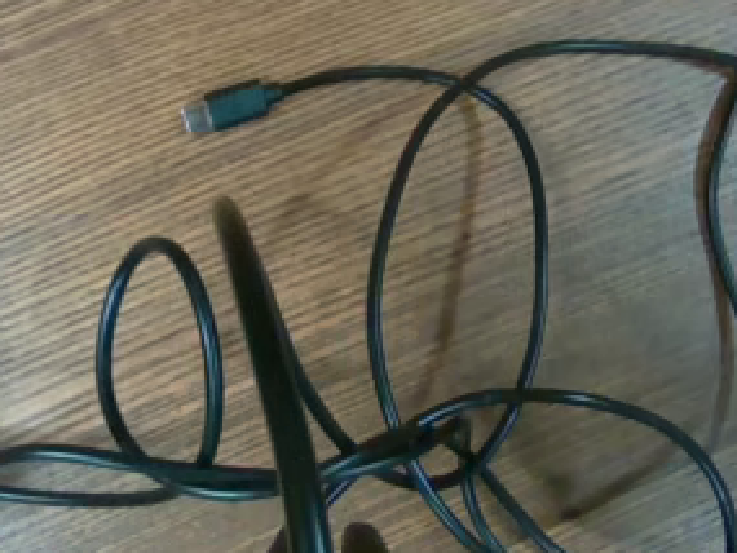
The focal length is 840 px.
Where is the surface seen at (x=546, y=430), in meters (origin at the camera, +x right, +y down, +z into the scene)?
(0.052, 0.045, 0.248)

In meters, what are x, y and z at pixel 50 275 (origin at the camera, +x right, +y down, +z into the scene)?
(-0.085, 0.000, 0.222)

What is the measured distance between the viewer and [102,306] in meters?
0.224

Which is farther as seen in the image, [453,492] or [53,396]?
[453,492]

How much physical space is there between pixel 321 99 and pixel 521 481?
0.124 meters

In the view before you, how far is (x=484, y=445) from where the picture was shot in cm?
24.3

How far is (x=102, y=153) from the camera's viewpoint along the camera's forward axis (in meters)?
0.223

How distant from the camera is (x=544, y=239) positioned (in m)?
0.245

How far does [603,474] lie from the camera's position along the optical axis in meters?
0.251

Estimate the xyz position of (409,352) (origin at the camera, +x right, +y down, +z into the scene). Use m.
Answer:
(0.012, 0.022, 0.240)

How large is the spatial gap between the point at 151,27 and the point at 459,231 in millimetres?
102

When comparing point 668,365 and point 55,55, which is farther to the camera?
point 668,365

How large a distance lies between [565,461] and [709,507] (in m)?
0.049

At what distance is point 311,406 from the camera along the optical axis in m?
0.234

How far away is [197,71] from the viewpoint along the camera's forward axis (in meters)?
0.227

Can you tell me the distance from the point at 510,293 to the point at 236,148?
0.290 ft

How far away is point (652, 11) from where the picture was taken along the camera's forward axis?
0.250 metres

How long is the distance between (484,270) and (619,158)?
0.052 meters

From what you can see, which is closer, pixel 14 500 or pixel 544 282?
pixel 14 500

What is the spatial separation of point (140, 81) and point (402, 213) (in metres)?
0.080

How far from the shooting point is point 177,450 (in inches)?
9.02
